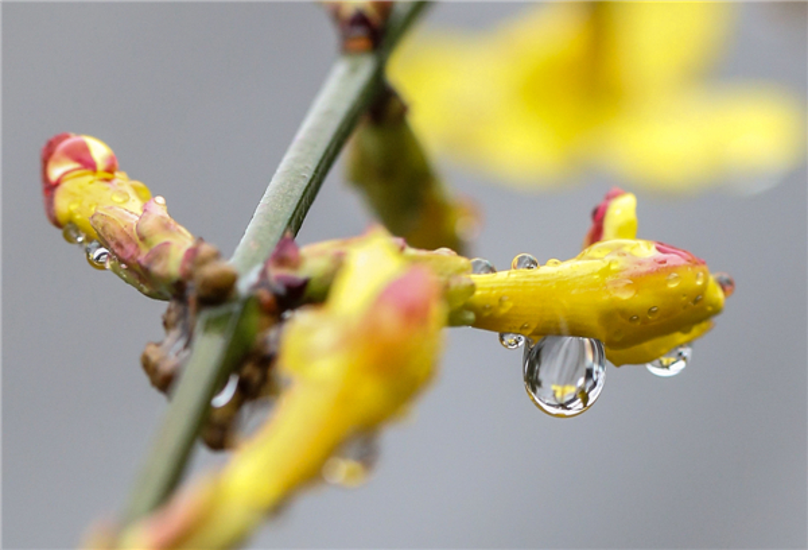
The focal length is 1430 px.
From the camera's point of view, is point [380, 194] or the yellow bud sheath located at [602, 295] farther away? point [380, 194]
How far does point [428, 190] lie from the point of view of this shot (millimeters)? around 98 millimeters
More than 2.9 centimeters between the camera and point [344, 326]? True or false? true
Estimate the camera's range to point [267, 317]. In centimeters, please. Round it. around 6 centimeters
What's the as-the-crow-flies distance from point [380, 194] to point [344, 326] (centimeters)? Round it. around 5 centimeters
